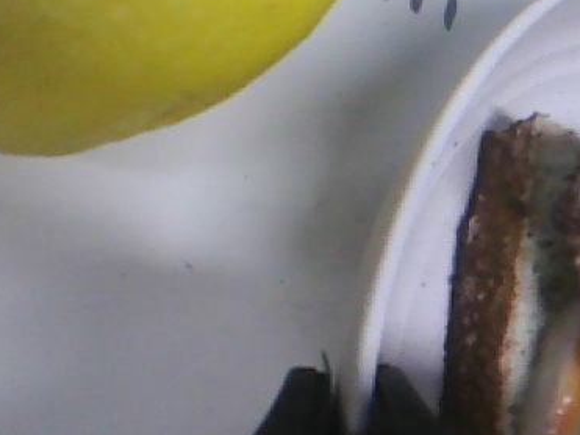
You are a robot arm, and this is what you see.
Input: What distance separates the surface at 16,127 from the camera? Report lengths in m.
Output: Approximately 0.112 m
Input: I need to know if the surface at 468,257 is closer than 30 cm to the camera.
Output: Yes
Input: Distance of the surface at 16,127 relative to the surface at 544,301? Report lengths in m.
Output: Approximately 0.102 m
